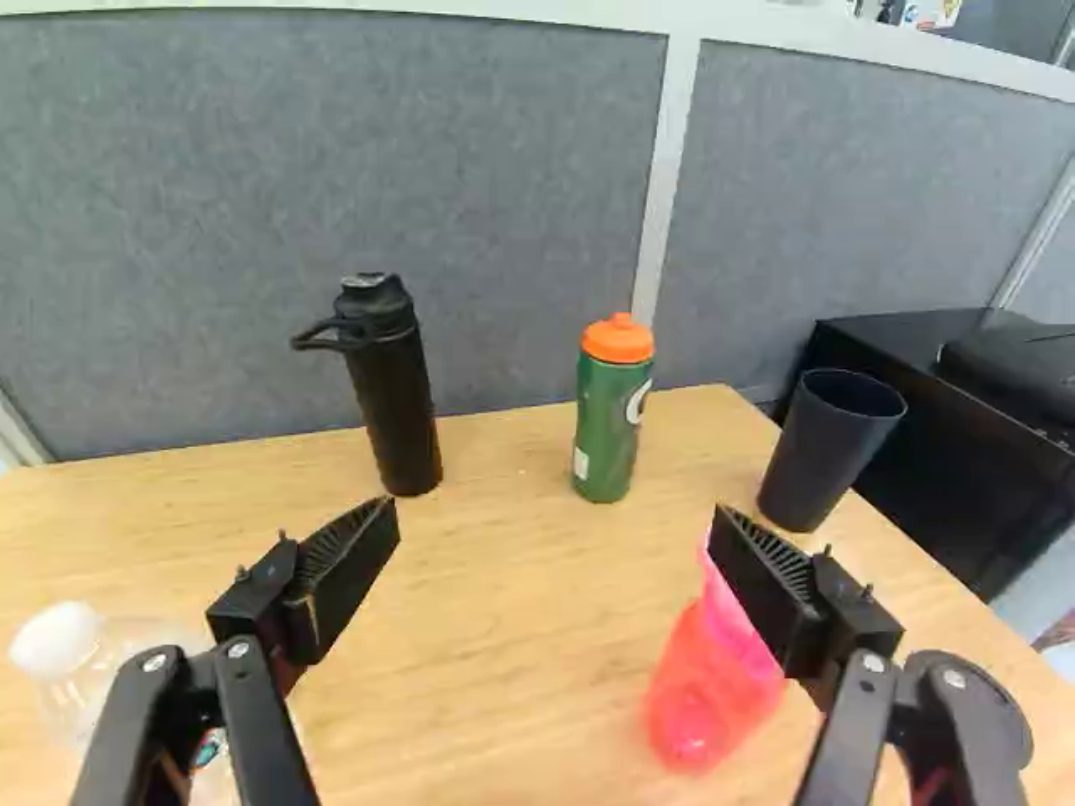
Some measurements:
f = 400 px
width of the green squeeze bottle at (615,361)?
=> 6.7 cm
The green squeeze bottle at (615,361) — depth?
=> 37.3 cm
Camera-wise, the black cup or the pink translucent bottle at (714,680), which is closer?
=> the pink translucent bottle
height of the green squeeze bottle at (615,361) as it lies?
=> 21.0 cm
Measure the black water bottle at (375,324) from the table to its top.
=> 25.1 cm
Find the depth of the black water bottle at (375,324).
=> 35.2 cm
